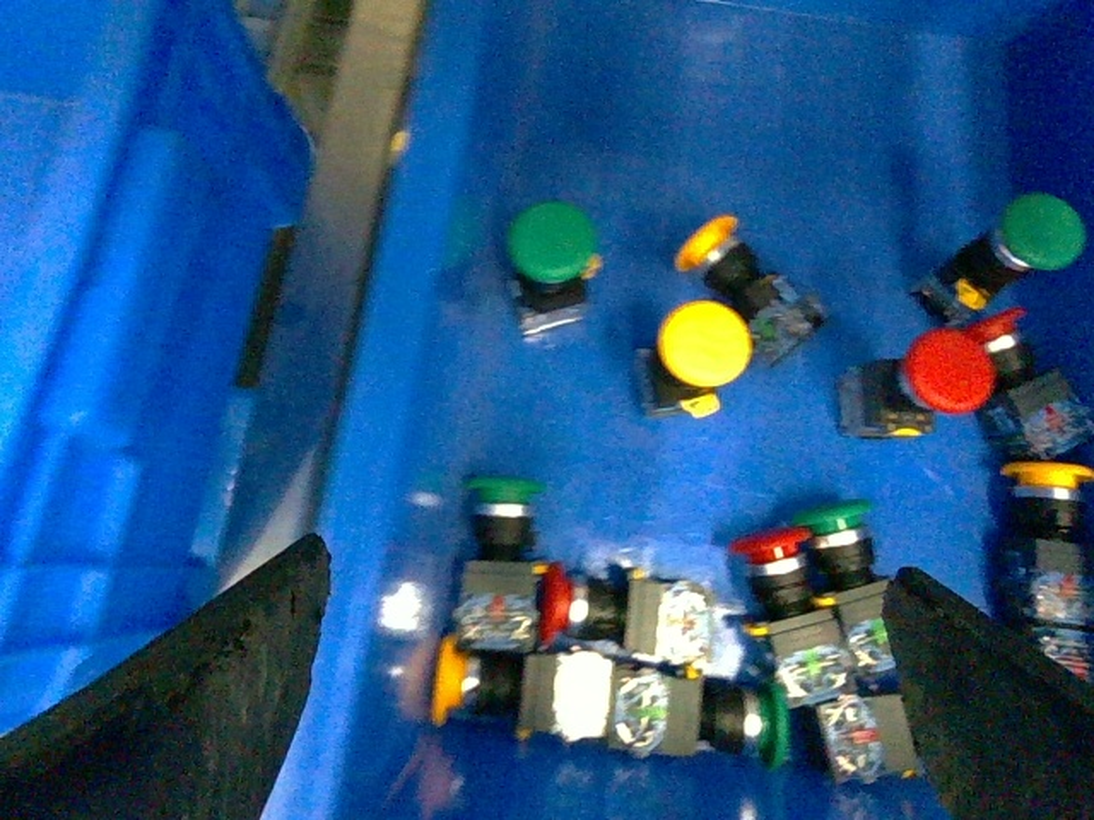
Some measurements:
- To grab the yellow button @ (x=705, y=342) from the side while staying clear of the red cap @ (x=947, y=368), approach from its left or right side, camera's view?
a) left
b) right
- a
- If the robot pushed the red cap @ (x=947, y=368) sideways toward the red button @ (x=556, y=588), would it push to the right or left, as seen by the camera?
a) right
b) left
- b
